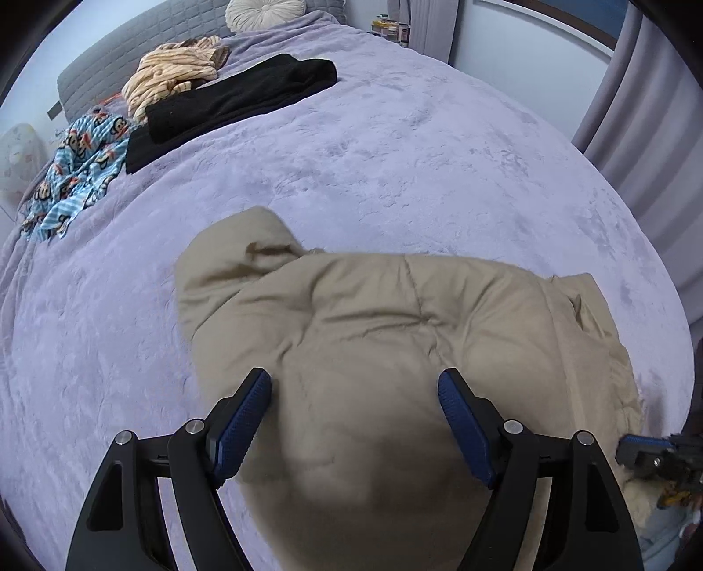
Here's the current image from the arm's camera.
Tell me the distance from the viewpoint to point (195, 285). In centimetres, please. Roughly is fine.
Maybe 16 cm.

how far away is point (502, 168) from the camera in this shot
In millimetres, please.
It's 321 mm away.

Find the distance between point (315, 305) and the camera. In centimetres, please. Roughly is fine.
15 cm.

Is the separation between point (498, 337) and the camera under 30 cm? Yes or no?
yes

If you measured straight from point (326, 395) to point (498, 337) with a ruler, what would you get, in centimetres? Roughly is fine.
Close to 10 cm.

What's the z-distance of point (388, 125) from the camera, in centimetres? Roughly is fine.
I'd say 36 cm.

